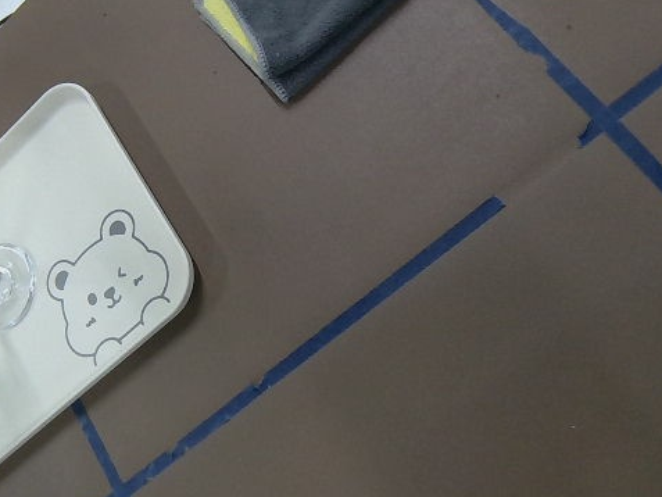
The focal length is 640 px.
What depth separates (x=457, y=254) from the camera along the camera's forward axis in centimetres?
38.7

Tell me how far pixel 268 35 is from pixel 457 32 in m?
0.12

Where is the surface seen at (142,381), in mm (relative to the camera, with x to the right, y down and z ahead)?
(-134, 95, 449)

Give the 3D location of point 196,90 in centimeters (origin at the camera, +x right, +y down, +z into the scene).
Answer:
(-10.0, -11.7, 47.4)

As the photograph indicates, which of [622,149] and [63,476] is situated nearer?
[622,149]

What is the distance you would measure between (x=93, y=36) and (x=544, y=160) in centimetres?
36.7

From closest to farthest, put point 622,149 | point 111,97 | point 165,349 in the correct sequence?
point 622,149, point 165,349, point 111,97

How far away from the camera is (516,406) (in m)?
0.36

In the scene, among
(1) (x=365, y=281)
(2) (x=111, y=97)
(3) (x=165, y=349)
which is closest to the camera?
(1) (x=365, y=281)

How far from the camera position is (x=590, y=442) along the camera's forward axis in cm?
34.6

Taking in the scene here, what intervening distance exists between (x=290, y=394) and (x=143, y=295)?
0.14 metres

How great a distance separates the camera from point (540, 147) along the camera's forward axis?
38.1 cm

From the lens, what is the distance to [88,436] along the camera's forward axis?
0.46 metres

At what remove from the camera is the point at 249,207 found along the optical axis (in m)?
0.44

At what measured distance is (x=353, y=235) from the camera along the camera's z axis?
41.2 centimetres

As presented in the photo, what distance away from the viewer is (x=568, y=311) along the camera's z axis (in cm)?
36.1

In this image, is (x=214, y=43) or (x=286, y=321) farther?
(x=214, y=43)

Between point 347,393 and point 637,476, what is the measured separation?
0.16m

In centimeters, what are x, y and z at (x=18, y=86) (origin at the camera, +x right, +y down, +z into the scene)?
(-26.7, -13.9, 53.9)

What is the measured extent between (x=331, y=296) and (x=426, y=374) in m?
0.08

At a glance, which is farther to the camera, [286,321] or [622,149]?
[286,321]

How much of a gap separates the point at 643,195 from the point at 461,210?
0.10 meters

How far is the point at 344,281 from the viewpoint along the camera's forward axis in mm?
409
